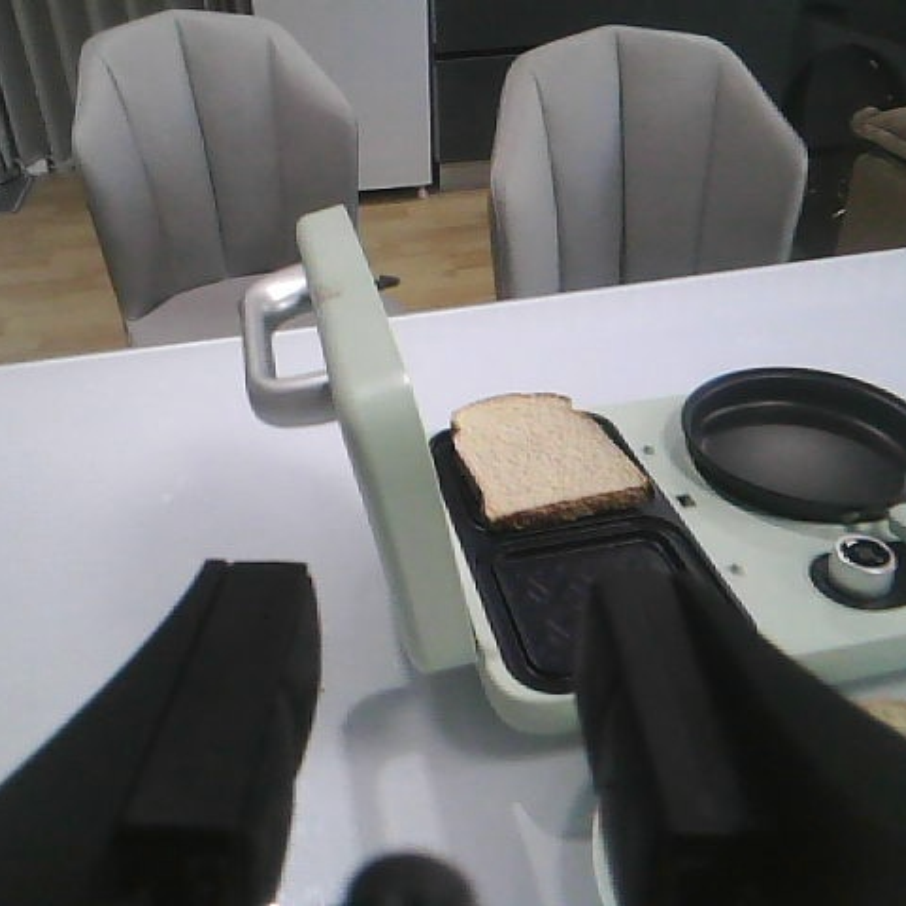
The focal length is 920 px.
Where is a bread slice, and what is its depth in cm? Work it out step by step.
Pixel: (540, 461)
Edges: (469, 473), (612, 440)
Size in the image = √((612 − 469)² + (473 − 440)²) = 147 px
Real size ≈ 10.1 cm
Distance from the camera = focal length × real size ÷ size in the image = 920 × 10.1 ÷ 147 = 63.2 cm
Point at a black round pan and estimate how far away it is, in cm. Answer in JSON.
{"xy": [808, 444], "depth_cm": 64.1}
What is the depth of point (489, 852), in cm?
44.9
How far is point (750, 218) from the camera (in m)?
1.403
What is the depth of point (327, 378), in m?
0.389
